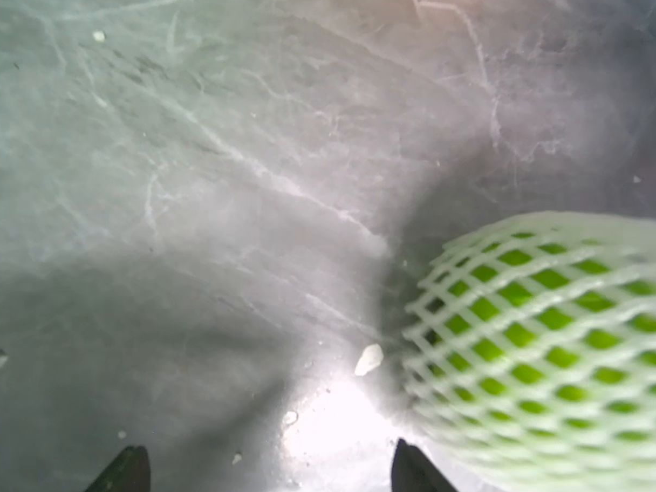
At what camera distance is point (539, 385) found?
0.10 meters

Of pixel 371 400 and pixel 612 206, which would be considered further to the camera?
pixel 612 206

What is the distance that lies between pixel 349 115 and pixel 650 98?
183 mm

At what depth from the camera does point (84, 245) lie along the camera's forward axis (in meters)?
0.10

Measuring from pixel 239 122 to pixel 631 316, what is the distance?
0.12 metres

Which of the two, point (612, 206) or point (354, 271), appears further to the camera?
point (612, 206)

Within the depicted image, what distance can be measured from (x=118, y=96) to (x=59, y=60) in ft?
0.06

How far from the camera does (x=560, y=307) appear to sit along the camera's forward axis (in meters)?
0.10

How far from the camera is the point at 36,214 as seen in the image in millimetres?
92

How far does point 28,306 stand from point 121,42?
0.08m

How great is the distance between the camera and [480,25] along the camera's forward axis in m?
0.17

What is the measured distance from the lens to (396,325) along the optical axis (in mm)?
142

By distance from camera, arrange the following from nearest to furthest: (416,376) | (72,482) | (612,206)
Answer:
(72,482) → (416,376) → (612,206)

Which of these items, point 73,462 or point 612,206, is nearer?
point 73,462

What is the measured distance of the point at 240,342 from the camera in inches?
4.53

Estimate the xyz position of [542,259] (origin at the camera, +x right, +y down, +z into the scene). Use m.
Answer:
(0.056, 0.004, 0.105)

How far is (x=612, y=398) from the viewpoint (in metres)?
0.10

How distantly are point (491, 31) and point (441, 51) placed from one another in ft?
0.10

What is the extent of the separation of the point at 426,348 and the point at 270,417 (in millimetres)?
56

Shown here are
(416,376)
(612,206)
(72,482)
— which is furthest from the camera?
(612,206)

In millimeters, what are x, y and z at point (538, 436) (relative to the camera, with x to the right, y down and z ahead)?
(56, 48, 105)

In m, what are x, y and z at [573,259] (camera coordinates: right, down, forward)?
(0.062, 0.004, 0.102)

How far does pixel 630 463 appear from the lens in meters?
0.10
